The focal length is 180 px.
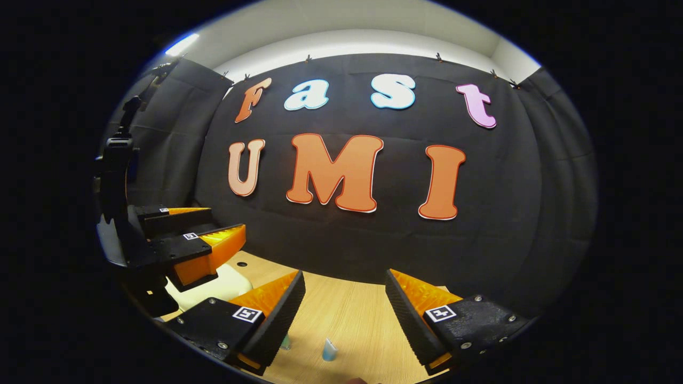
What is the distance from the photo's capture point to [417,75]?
536mm

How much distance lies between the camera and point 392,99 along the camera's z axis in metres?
0.578

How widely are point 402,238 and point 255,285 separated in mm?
639

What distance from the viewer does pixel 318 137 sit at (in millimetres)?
654

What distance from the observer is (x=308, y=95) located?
68.3 centimetres

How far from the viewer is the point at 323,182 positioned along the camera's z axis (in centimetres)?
65.4

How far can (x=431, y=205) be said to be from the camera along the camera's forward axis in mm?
575

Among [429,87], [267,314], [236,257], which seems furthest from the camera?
[236,257]

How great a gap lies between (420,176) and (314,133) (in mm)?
465

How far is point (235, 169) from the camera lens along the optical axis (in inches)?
30.84

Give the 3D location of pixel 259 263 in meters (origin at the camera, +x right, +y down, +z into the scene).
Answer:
(-0.443, 0.393, 0.746)

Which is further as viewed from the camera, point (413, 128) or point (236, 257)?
point (236, 257)

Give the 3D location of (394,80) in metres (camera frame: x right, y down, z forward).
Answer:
(0.213, -0.573, 0.567)

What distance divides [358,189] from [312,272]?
0.499m

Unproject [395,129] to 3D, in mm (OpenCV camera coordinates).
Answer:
(187, -283, 584)

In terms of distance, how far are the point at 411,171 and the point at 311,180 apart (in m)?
0.379

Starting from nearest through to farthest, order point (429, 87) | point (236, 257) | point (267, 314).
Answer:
point (267, 314), point (429, 87), point (236, 257)

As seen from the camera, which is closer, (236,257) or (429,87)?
(429,87)

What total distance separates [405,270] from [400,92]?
845 mm

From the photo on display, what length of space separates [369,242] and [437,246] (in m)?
0.279

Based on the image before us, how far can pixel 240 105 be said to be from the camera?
81.3 centimetres

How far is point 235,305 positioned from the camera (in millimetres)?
65

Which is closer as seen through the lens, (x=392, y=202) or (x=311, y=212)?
(x=392, y=202)
